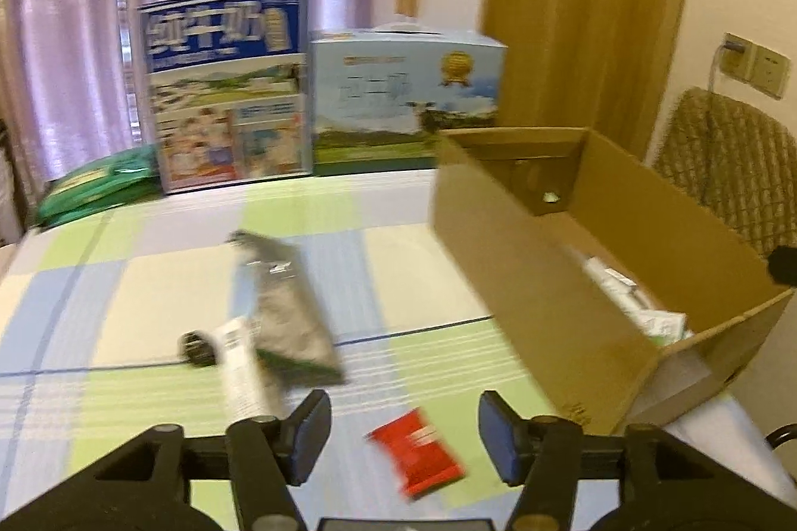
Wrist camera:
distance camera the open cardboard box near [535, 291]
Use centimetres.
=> 34.2 centimetres
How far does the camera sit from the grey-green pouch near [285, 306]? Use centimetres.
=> 35.2 centimetres
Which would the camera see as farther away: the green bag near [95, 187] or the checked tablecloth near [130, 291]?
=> the green bag
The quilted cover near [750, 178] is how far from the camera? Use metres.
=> 0.631 metres
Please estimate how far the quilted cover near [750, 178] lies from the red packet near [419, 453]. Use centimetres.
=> 78.8 centimetres
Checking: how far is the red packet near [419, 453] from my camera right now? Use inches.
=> 11.6 inches
